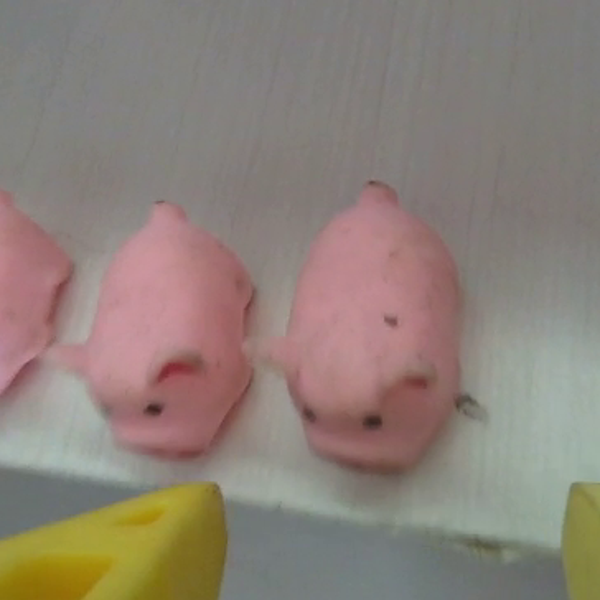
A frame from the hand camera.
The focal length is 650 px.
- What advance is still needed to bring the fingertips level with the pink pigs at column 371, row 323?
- 0.9 in
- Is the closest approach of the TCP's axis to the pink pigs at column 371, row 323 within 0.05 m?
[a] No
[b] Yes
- b
